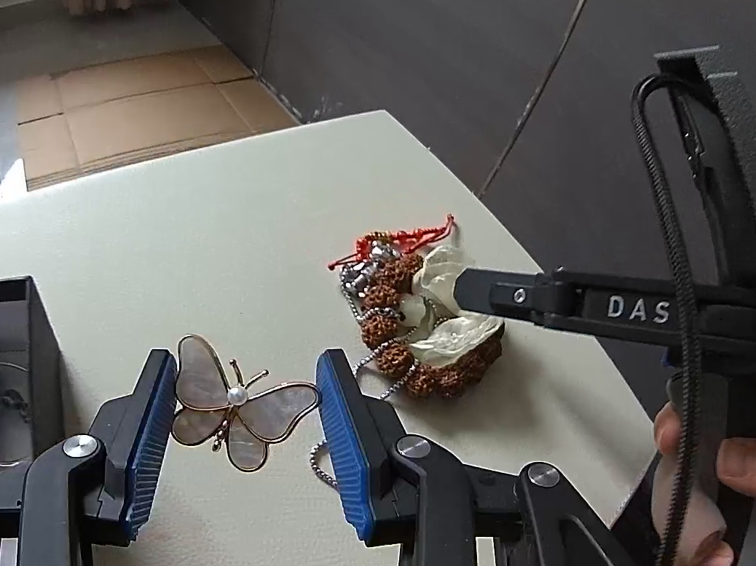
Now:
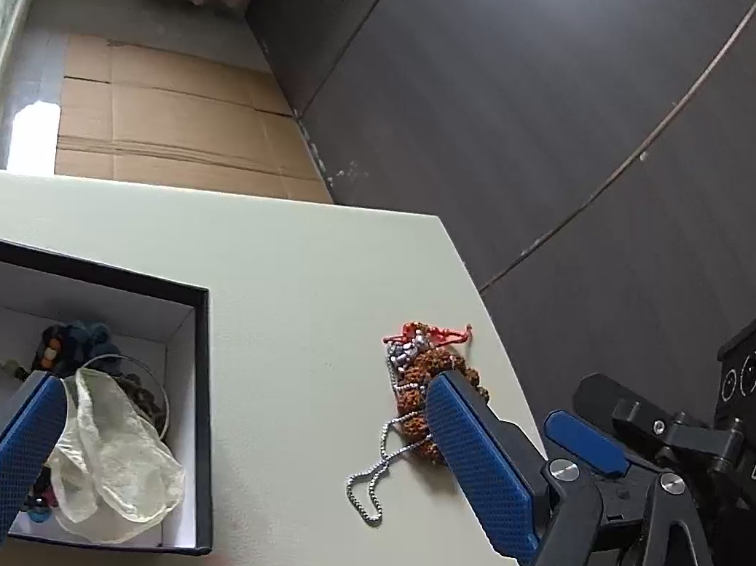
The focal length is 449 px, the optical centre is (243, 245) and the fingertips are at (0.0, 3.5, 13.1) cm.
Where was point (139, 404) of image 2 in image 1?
[21, 419]
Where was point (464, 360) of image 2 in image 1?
[444, 257]
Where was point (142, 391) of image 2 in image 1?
[21, 405]
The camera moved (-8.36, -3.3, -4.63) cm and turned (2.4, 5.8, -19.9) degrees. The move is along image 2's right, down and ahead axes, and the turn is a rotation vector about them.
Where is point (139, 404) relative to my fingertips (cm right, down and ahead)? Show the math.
In image 1: (21, 419)
Lens distortion: too large to triangulate
Estimated depth ≈ 19.8 cm
Right of the camera ≈ -4.9 cm
Down from the camera ≈ 7.5 cm
Offset = (right, down, depth) - fingertips = (-4.9, 7.5, 19.8) - (0.0, 3.5, 13.1) = (-4.9, 4.0, 6.7) cm
Between the fingers? no
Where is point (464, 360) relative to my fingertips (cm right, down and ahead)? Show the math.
In image 1: (444, 257)
Lens distortion: too large to triangulate
Estimated depth ≈ 30.3 cm
Right of the camera ≈ 16.7 cm
Down from the camera ≈ 8.7 cm
Offset = (right, down, depth) - fingertips = (16.7, 8.7, 30.3) - (0.0, 3.5, 13.1) = (16.7, 5.2, 17.2) cm
Between the fingers? no
